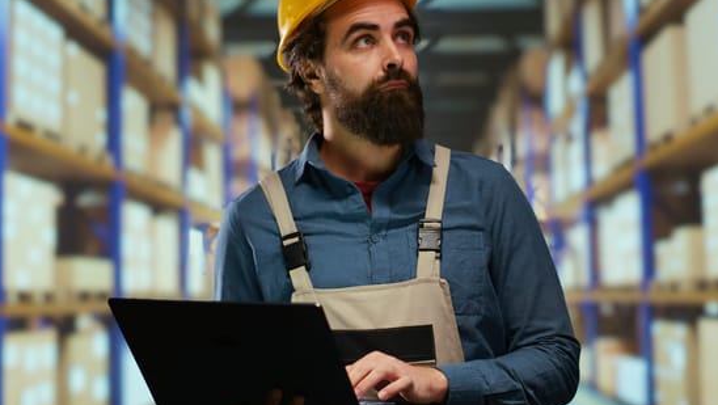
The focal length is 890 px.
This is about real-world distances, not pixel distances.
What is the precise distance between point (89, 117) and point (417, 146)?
10.9 feet

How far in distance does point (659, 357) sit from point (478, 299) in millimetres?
3796

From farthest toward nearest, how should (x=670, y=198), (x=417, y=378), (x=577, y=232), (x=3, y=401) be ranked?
1. (x=577, y=232)
2. (x=670, y=198)
3. (x=3, y=401)
4. (x=417, y=378)

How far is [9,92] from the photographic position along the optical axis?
143 inches

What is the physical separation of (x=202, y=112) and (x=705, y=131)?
11.4 ft

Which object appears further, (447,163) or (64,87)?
(64,87)

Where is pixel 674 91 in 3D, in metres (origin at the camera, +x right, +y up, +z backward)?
(1.53, 0.54, -4.30)

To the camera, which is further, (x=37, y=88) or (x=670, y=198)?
(x=670, y=198)

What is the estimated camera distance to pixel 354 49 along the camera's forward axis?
65.5 inches

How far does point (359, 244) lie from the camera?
1540mm

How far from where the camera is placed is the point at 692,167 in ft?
15.9

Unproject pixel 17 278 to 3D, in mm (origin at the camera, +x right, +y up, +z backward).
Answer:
(-1462, -325, -3793)

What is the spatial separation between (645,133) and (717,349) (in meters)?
1.40

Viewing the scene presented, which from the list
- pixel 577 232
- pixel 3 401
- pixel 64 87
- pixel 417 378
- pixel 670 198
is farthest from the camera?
pixel 577 232

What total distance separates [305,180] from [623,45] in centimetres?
406

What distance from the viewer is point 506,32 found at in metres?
4.73

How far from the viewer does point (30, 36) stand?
3867 millimetres

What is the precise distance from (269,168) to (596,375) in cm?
506

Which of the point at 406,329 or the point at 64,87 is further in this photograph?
the point at 64,87

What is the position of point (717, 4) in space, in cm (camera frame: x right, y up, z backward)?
(152, 84, -378)

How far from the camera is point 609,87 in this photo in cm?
593

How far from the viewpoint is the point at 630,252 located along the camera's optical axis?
5450 mm

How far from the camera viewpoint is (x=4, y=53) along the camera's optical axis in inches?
137
